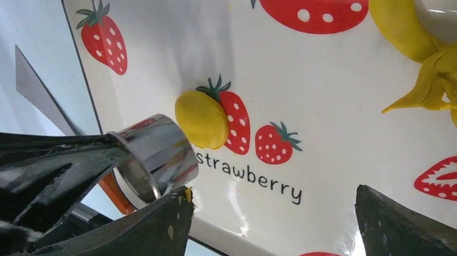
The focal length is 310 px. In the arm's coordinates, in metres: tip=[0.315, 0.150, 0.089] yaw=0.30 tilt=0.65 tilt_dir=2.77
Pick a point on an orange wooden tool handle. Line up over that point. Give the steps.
Orange wooden tool handle: pixel (122, 201)
Where the gripper would land: (329, 137)
Offset right in the image ≈ -0.252 m
Offset up in the image ≈ -0.140 m
Image right, in the arm's axes = (cos(yaw), sin(yaw)) = (cos(0.30), sin(0.30)) = (0.955, 0.296)
Image up, in the arm's axes = (-sin(yaw), cos(yaw)) = (-0.296, 0.955)
Move = offset right × image right + offset up × image up = -0.252 × (0.955, 0.296) + (-0.140) × (-0.296, 0.955) = (-0.199, -0.208) m
Target = tip + move = (0.315, 0.150) + (-0.199, -0.208) = (0.116, -0.058) m
Distance to move = √((-0.199)² + (-0.208)²) = 0.288 m
Lined up to begin with (within 0.02 m)? 0.288 ≥ 0.02, so no
